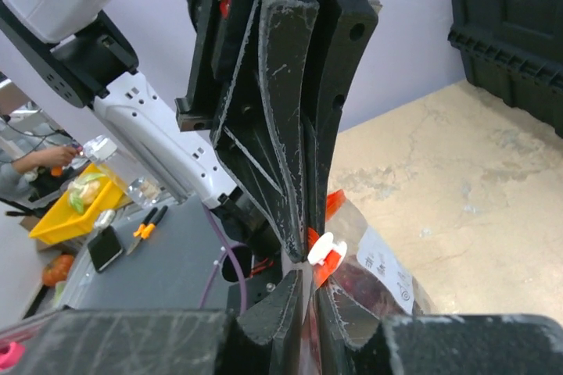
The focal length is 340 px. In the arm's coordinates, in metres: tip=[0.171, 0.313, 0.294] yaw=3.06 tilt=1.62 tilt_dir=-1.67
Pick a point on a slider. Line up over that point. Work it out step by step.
Slider: pixel (326, 248)
Going straight down, the gripper lands: below the picture
Error right in the picture ≈ 0.009 m
Error up in the picture ≈ 0.015 m
Picture right, in the arm's axes = (cos(yaw), sin(yaw)) = (cos(3.06), sin(3.06)) = (-0.997, 0.082)
Picture up, in the arm's axes = (-sin(yaw), cos(yaw)) = (-0.082, -0.997)
Move = error right * picture right + error up * picture up = 0.009 * (-0.997, 0.082) + 0.015 * (-0.082, -0.997) = (-0.010, -0.014) m
New position = tip + move = (0.171, 0.313) + (-0.010, -0.014) = (0.161, 0.299) m
Length of the move = sqrt((-0.010)^2 + (-0.014)^2) = 0.017 m
Lined up before moving (within 0.02 m)? 0.017 < 0.02, so yes
